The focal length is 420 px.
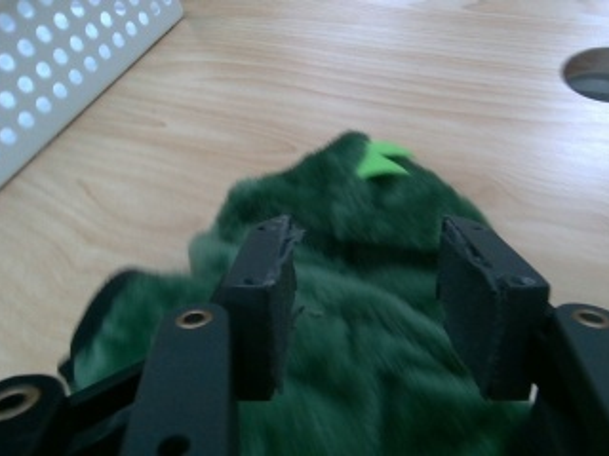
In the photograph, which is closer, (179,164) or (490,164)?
(490,164)

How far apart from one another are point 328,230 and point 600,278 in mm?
112

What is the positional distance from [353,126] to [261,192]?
7.1 cm

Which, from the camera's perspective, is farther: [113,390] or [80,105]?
[80,105]

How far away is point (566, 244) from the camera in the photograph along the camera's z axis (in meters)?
0.165

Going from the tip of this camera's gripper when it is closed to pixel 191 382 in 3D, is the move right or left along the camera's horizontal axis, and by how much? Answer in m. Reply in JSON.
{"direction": "left", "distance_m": 0.032}

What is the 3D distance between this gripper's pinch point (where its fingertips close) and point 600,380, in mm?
65

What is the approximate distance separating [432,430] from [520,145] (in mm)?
149

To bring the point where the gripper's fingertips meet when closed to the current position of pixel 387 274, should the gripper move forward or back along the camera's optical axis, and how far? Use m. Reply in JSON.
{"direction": "forward", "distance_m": 0.062}

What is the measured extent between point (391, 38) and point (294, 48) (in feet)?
0.231

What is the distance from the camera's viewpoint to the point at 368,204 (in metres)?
0.188

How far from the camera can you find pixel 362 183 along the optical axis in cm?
19.6

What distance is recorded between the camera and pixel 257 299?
7.2 cm

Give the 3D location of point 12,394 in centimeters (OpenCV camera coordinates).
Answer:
(-3.9, 2.2, 5.8)

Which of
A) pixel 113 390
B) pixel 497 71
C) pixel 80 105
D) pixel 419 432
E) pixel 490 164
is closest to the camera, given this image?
pixel 113 390

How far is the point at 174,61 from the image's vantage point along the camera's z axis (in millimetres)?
329

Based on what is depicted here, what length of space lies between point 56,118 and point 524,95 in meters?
0.302

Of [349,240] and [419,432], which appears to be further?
[349,240]

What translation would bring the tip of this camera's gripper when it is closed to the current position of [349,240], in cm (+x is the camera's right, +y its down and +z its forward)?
(0.3, -0.1, 7.2)

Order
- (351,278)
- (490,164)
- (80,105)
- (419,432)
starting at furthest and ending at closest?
(80,105)
(490,164)
(351,278)
(419,432)

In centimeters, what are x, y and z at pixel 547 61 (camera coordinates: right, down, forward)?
(14.4, -9.9, 23.3)

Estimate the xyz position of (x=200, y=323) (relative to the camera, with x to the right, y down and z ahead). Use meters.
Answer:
(-0.017, 0.016, 0.070)

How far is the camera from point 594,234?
165 millimetres

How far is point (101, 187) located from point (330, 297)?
0.171 meters

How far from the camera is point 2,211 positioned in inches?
10.50

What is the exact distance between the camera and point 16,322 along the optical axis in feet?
0.703

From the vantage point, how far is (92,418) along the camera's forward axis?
0.063m
